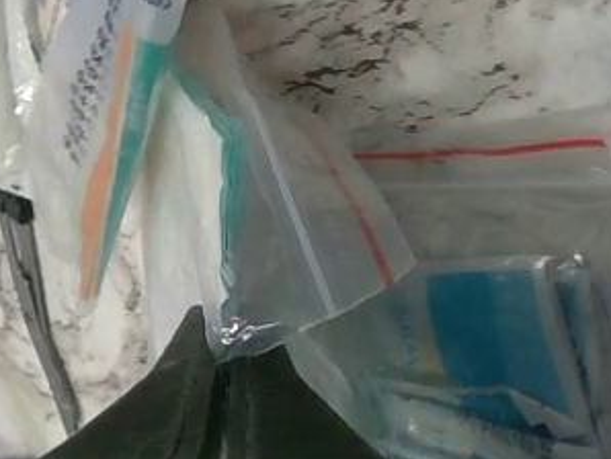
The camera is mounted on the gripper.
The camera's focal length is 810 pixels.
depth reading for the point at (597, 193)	12 cm
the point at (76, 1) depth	16 cm
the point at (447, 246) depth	14 cm
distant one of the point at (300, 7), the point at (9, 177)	The point at (9, 177)
